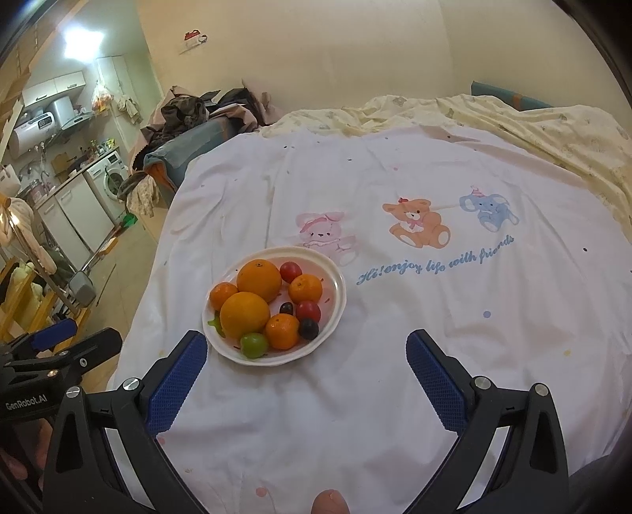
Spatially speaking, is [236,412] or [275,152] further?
[275,152]

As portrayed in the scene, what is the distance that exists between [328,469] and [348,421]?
0.054 m

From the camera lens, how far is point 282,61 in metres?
1.158

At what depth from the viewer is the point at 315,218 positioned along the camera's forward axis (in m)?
0.450

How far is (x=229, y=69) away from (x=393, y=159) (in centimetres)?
137.9

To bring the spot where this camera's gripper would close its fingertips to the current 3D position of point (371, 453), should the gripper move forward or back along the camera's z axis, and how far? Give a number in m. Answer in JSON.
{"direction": "forward", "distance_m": 0.028}

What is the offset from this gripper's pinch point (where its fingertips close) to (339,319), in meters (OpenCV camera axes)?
(0.037, 0.027, 0.142)

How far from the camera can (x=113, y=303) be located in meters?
1.191

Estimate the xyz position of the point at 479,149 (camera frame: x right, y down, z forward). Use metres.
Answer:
(0.526, -0.345, 0.541)

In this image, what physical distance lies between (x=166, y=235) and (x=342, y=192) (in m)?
0.401

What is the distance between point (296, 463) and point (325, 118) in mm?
1083

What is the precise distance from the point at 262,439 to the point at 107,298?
169.0 cm

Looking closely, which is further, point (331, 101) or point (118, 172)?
point (118, 172)

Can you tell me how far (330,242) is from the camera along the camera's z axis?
395 millimetres

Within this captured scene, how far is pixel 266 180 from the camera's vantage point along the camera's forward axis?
0.593 meters

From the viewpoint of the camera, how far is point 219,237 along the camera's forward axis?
452 mm

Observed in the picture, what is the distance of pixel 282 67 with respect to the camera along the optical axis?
46.62 inches

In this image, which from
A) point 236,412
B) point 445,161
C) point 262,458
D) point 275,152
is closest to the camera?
point 262,458

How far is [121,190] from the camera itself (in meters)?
0.726

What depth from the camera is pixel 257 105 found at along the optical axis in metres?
1.148

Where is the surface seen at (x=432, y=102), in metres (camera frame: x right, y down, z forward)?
(0.639, -0.811, 0.913)

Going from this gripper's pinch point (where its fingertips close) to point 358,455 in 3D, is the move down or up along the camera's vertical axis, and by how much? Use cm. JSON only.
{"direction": "down", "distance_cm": 13.1}

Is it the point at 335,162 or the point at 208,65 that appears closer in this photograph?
the point at 335,162

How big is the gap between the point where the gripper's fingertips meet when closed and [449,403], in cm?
8.2

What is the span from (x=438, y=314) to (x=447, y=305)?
0.020 m

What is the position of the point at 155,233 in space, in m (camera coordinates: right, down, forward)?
(-0.650, -0.130, 0.897)

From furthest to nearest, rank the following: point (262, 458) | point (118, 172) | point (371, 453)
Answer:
point (118, 172) → point (262, 458) → point (371, 453)
